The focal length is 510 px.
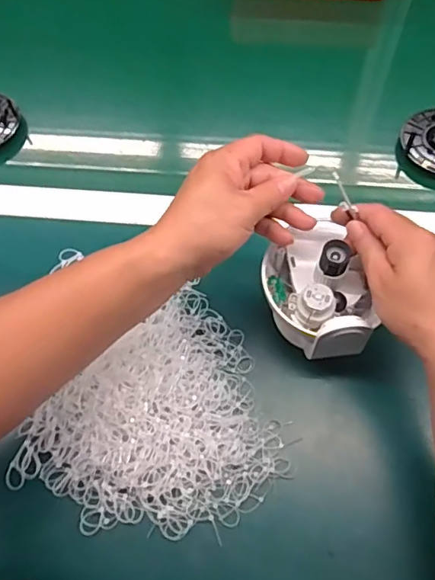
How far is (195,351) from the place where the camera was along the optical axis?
1.586ft

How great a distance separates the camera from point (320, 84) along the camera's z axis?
39.80 inches

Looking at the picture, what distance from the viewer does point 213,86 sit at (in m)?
1.062

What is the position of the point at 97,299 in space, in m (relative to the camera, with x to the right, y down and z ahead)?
(-0.082, 0.006, 0.353)

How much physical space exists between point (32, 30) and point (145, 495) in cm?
77.7

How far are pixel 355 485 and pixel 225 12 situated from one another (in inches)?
34.36

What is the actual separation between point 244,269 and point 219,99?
27.08 inches

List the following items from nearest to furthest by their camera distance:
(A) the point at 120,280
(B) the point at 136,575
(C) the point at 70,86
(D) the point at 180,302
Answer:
(A) the point at 120,280
(B) the point at 136,575
(D) the point at 180,302
(C) the point at 70,86

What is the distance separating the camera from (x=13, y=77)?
857 mm

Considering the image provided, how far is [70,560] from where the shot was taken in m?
0.433

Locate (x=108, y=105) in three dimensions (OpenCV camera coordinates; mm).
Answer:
(-222, -376, 1018)

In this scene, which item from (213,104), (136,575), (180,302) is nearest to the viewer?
(136,575)

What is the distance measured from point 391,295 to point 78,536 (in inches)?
12.54

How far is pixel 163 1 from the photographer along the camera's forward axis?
3.008 ft

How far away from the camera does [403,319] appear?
1.214 feet

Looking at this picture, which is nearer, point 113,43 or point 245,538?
point 245,538

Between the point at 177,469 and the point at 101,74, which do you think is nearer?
the point at 177,469

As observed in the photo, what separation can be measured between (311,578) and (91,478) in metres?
0.195

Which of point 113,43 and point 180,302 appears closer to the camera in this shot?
point 180,302

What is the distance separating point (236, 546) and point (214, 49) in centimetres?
90.5

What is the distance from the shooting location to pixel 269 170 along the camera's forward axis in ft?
1.344

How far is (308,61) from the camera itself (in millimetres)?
977

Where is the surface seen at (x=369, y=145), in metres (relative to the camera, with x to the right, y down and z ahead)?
(0.318, -0.302, 1.039)
